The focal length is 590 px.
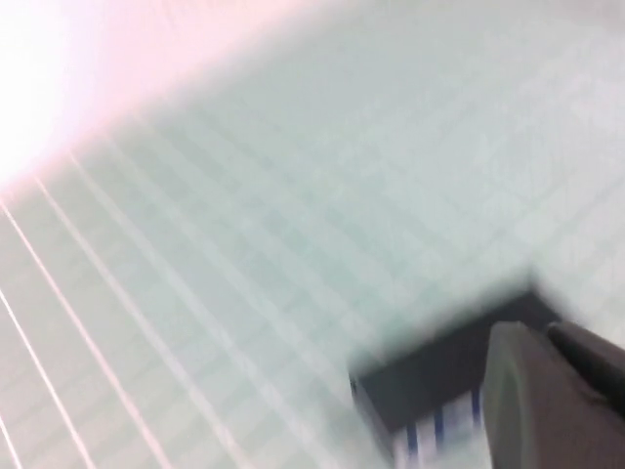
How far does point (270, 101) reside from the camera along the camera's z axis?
78.1cm

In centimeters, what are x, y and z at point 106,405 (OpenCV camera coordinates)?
(-17.5, 14.0, 51.6)

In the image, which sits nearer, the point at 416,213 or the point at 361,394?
the point at 361,394

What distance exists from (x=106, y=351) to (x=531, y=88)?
552 mm

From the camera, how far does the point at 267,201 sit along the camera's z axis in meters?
0.653

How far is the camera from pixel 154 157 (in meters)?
0.741

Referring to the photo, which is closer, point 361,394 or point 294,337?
point 361,394

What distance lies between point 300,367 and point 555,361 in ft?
1.393

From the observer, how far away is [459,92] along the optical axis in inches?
28.36

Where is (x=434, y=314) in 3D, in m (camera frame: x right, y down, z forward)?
(0.110, 0.062, 0.519)

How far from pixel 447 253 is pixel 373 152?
0.561 ft

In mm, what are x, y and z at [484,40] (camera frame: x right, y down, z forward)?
(232, -268, 784)

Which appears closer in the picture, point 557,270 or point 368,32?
point 557,270

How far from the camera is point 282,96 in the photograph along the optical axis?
782 mm

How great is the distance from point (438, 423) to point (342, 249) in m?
0.216

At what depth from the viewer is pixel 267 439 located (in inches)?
18.49

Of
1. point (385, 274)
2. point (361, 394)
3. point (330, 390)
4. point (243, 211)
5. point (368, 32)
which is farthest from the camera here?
point (368, 32)

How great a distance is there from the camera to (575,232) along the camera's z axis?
1.811ft

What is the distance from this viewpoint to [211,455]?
46.9cm

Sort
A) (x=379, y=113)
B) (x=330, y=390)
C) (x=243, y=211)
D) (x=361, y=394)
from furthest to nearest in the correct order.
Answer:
(x=379, y=113)
(x=243, y=211)
(x=330, y=390)
(x=361, y=394)

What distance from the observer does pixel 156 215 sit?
67.0 cm

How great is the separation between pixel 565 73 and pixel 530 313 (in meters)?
0.378

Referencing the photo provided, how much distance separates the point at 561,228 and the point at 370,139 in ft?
0.781
